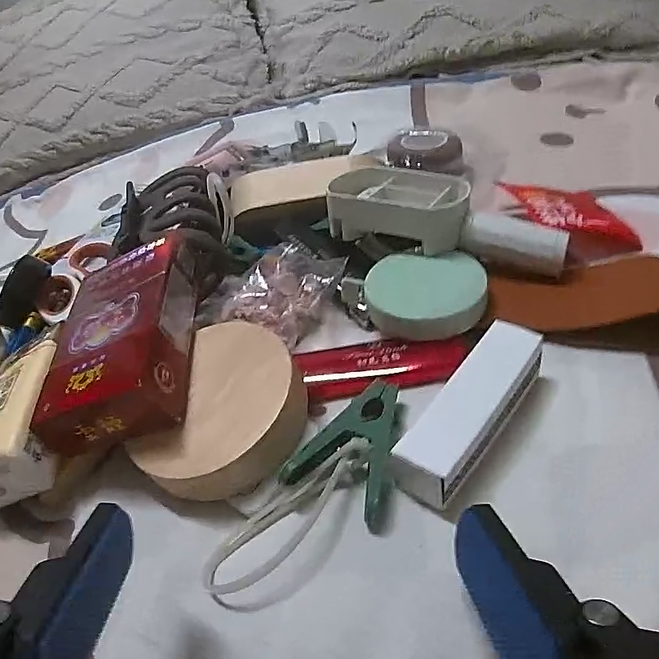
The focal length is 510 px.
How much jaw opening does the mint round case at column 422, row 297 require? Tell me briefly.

Just about 4.8 cm.

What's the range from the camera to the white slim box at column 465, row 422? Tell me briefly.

Maybe 13.8 cm.

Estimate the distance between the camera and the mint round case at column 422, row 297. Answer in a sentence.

I'd say 18.2 cm.

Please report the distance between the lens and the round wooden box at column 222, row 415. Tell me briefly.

Roughly 16.2 cm from the viewpoint.

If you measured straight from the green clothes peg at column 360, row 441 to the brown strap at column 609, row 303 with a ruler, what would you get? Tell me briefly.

About 10.9 cm apart.

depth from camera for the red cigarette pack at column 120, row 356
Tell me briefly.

Roughly 16.1 cm from the viewpoint.

